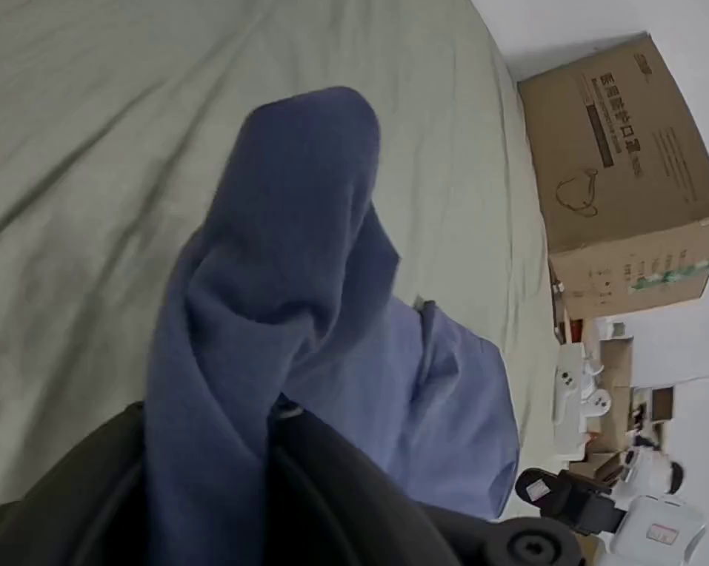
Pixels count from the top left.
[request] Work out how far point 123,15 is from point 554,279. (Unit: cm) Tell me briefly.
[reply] About 112.1 centimeters apart.
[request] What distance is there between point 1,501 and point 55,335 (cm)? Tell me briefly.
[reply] Just about 6.0 centimeters.
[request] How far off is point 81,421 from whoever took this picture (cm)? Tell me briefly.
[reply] Approximately 11.5 centimeters.
